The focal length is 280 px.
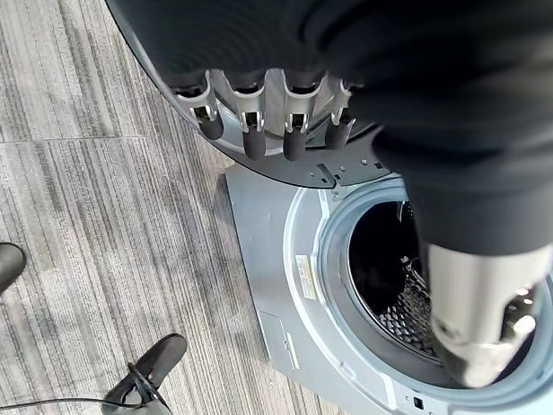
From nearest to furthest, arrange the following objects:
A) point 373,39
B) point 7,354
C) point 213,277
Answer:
point 373,39
point 7,354
point 213,277

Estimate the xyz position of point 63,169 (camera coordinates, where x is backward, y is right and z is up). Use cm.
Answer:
(-50.6, -37.6, 6.7)

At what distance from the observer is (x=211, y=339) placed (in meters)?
0.629

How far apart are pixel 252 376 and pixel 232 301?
0.202m

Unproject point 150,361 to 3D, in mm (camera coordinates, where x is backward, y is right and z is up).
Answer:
(-531, -242, -297)

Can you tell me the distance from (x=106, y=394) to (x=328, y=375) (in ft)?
1.373

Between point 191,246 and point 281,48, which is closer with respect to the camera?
point 281,48

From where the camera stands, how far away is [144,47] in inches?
2.87

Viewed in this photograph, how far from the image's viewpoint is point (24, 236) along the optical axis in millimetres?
472

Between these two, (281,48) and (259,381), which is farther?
(259,381)

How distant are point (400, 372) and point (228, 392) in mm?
418

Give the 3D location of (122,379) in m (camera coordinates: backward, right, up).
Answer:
(-0.523, -0.292, -0.327)

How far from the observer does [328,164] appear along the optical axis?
0.379 meters

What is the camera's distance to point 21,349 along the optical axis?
456 millimetres

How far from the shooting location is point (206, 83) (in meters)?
0.100

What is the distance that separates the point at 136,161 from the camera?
1.881ft

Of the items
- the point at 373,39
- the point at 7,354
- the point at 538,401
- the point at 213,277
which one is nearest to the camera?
the point at 373,39

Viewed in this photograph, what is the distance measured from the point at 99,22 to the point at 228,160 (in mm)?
355

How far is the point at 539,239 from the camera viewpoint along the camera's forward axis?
2.22 inches

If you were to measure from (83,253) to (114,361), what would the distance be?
21.3 centimetres

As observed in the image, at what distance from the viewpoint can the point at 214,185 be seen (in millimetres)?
664

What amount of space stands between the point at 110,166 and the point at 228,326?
428 millimetres

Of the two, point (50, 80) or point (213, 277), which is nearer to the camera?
point (50, 80)
